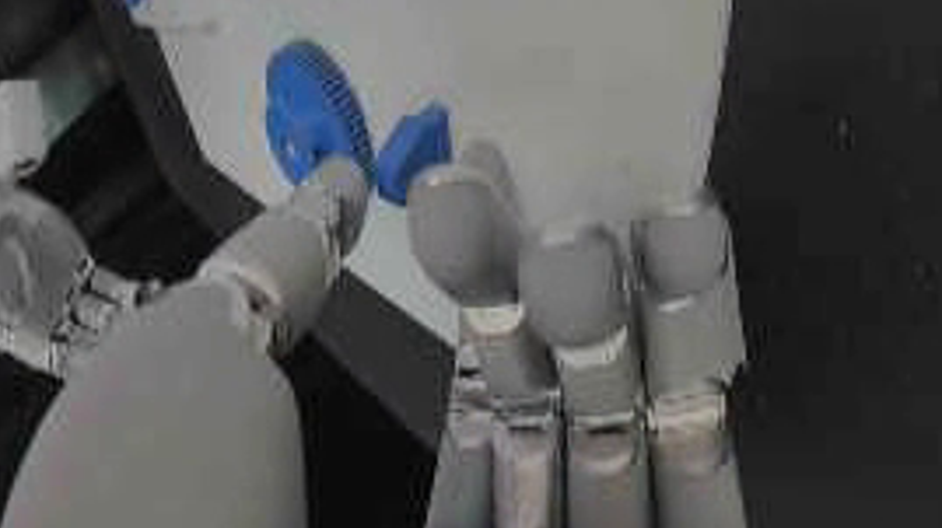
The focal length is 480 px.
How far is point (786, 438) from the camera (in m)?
0.106
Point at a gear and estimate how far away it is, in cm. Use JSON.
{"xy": [309, 106], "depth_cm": 16.9}
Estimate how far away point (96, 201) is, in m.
1.166
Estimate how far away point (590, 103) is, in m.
0.104
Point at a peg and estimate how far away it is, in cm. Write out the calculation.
Pixel: (411, 141)
Opposite edges: (380, 184), (447, 117)
Size in pixels = √((447 - 380)² + (184 - 117)²) = 95 px
Real size ≈ 2.6 cm
Distance = focal length × real size / size in pixels = 480 × 2.6 / 95 = 13.1 cm
